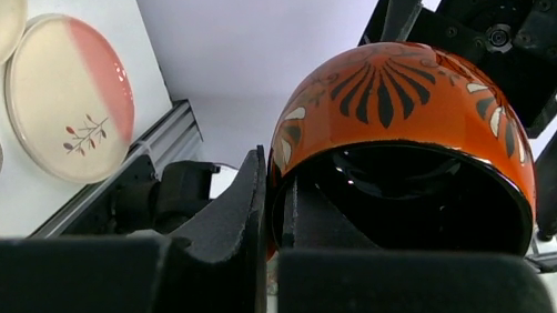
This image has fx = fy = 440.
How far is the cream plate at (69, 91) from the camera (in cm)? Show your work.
True size ~ 20.6 cm
Edge pixels: (69, 17), (69, 180)
Apparent size = 180 - 17 = 163 px
Distance from the camera = focal length * true size / apparent size = 440 * 20.6 / 163 = 55.6 cm
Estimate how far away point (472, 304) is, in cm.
3.0
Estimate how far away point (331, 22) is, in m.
0.75
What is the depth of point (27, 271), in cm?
3.2
